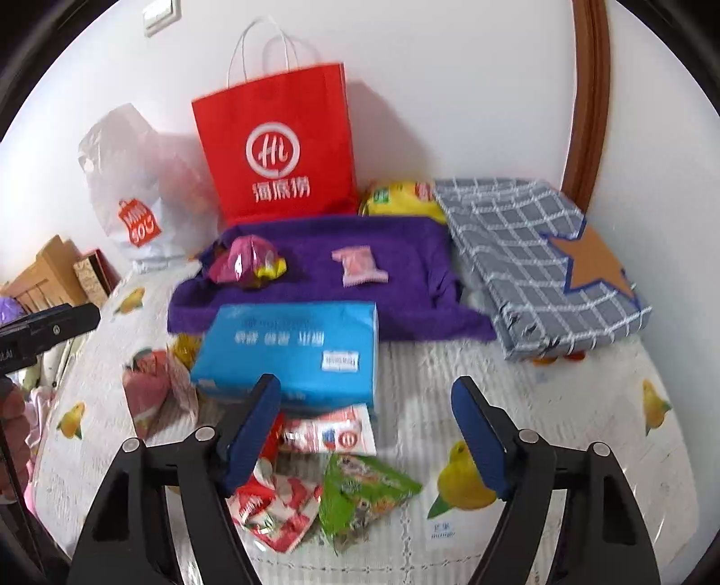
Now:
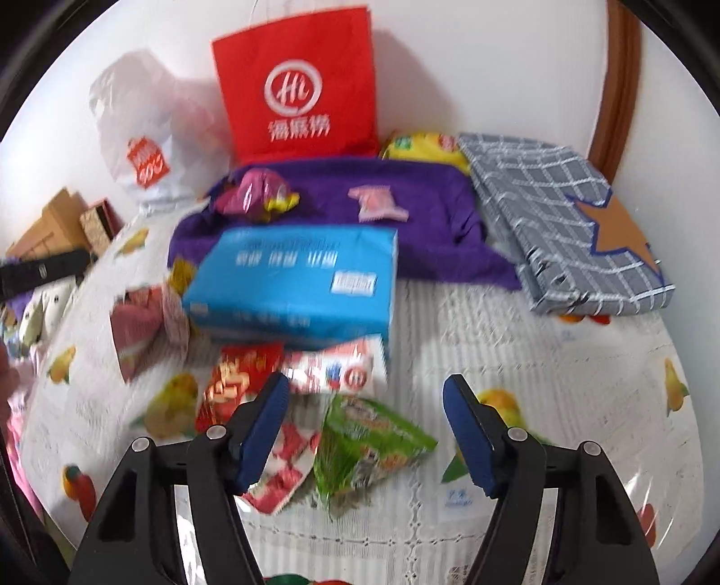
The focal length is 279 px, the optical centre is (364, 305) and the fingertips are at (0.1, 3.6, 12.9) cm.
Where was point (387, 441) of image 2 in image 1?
[377, 491]
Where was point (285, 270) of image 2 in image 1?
[280, 349]
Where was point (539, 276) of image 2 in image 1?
[510, 329]
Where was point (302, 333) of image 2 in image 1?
[299, 403]
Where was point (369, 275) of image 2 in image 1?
[352, 353]
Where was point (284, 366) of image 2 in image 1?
[286, 431]
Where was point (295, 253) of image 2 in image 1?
[287, 333]
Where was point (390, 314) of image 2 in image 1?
[373, 385]
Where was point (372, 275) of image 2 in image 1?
[355, 353]
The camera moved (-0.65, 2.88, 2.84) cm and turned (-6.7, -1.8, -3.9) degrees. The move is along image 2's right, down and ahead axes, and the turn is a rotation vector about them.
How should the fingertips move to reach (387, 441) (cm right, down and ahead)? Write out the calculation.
In image 1: (377, 491)
Lens distortion: too large to triangulate
Depth by eye: about 12.7 cm
Right of the camera: about 1.1 cm
Down from the camera: about 6.8 cm
Offset = (right, down, depth) - fingertips = (1.1, 6.8, 12.7) - (0.1, 3.6, 12.9) = (1.0, 3.2, -0.2) cm
Between the fingers? no
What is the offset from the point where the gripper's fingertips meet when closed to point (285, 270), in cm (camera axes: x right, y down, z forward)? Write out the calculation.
In image 1: (280, 349)
Lens distortion: too large to triangulate
Depth by eye: about 18.0 cm
Right of the camera: about -5.3 cm
Down from the camera: about -2.4 cm
Offset = (right, down, depth) - fingertips = (-5.3, -2.4, 18.0) - (0.1, 3.6, 12.9) = (-5.4, -6.0, 5.1) cm
Between the fingers? no
